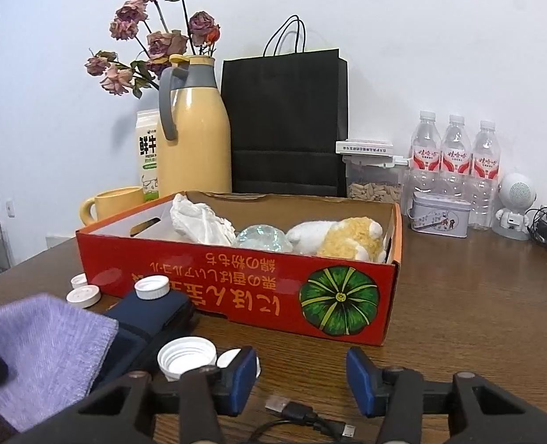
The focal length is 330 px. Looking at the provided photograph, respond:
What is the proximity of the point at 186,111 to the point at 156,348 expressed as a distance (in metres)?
0.419

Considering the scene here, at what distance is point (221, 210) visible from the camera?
50.1 centimetres

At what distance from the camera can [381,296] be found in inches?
8.44

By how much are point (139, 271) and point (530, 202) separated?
66.4cm

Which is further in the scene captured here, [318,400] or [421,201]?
[421,201]

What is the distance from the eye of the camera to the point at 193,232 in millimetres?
351

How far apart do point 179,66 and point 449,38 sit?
0.531 metres

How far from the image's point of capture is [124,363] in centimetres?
17.5

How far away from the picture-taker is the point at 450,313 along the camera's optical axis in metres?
0.271

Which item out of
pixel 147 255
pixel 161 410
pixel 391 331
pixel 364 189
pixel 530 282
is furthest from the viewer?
pixel 364 189

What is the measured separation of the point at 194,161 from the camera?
1.754ft

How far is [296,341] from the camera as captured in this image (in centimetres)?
24.0

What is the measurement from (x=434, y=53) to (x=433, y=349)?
0.606 meters

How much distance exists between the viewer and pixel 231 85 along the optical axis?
0.633m

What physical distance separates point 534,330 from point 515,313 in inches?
1.38

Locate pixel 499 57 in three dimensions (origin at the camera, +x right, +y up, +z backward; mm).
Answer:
(451, 373, -504)

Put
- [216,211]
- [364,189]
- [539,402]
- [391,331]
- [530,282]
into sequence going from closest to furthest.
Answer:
[539,402], [391,331], [530,282], [216,211], [364,189]

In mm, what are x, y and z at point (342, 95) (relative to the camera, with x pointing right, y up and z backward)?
(121, 239, -568)

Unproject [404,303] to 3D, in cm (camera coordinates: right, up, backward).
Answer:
(12.8, -7.7, -29.5)

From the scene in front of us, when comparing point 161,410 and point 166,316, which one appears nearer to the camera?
point 161,410

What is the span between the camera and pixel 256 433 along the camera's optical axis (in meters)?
0.153

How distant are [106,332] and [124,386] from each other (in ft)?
0.378

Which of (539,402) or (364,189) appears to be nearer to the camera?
(539,402)
